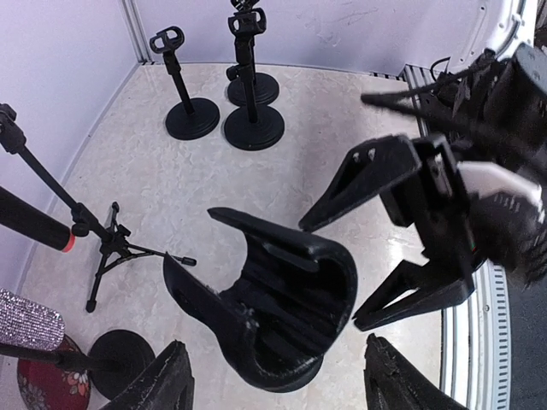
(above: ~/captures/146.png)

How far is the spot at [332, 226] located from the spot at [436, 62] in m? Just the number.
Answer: 0.58
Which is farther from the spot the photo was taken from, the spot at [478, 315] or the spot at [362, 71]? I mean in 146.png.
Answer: spot at [362, 71]
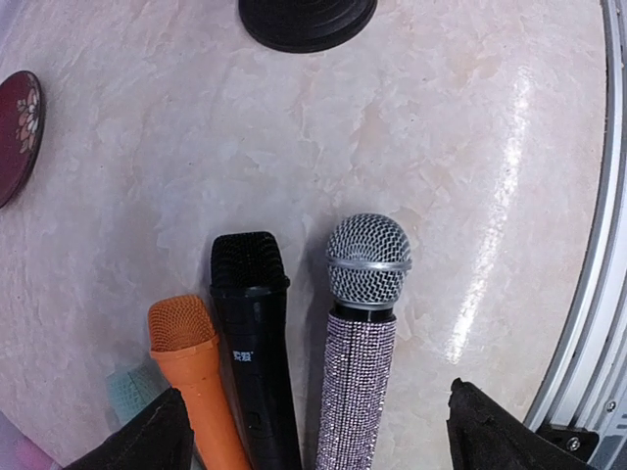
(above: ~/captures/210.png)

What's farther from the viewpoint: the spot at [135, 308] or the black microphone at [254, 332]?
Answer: spot at [135, 308]
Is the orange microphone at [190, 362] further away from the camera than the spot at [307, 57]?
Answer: Nope
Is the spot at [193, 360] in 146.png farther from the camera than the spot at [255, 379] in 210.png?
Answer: Yep
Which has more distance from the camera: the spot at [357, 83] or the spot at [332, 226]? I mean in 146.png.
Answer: spot at [357, 83]
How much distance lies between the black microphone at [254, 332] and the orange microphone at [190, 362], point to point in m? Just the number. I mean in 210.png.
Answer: 0.05
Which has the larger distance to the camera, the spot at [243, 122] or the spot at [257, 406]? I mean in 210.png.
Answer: spot at [243, 122]
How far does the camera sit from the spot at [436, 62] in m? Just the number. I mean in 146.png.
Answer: 0.66
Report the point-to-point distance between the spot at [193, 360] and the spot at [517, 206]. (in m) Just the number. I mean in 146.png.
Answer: 0.39
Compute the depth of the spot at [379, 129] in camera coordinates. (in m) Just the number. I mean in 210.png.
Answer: 0.22
